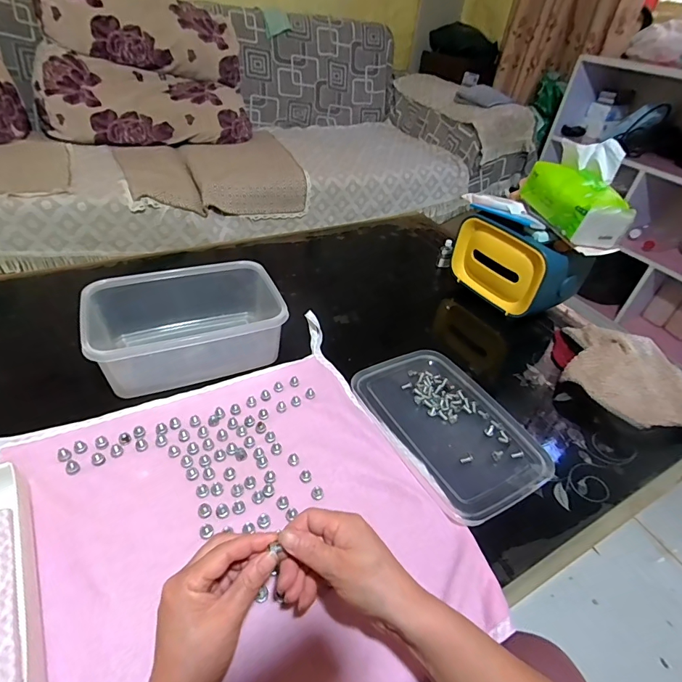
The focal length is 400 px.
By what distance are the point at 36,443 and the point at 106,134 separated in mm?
1307

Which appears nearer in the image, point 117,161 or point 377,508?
point 377,508

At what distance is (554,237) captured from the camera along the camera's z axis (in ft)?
2.086

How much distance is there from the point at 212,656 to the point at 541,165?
74.8 centimetres

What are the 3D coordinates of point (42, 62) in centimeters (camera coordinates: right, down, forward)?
(-99.3, -92.5, 134.6)

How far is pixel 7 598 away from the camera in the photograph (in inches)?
13.41

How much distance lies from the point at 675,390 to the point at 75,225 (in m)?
1.341

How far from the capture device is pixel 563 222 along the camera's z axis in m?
0.599

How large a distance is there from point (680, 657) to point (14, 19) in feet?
8.081

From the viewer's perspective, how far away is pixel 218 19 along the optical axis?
62.58 inches

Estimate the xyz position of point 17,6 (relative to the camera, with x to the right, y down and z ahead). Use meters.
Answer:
(-1.088, -1.124, 1.362)

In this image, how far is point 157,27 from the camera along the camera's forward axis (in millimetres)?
1421

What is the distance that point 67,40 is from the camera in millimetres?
1330

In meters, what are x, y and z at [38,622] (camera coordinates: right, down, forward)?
(-0.245, 0.229, 0.328)

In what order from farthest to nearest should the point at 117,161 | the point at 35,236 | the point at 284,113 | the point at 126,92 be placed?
the point at 284,113 → the point at 126,92 → the point at 117,161 → the point at 35,236

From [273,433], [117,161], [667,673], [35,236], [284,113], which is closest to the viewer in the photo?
[273,433]

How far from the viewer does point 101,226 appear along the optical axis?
43.73 inches

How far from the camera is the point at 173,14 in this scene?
1.439 metres

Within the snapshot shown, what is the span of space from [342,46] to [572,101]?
123.1 cm

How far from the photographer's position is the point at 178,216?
118.2cm

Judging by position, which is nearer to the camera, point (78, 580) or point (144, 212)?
point (78, 580)

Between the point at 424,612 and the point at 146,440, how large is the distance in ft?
1.110

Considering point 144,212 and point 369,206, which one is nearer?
point 144,212
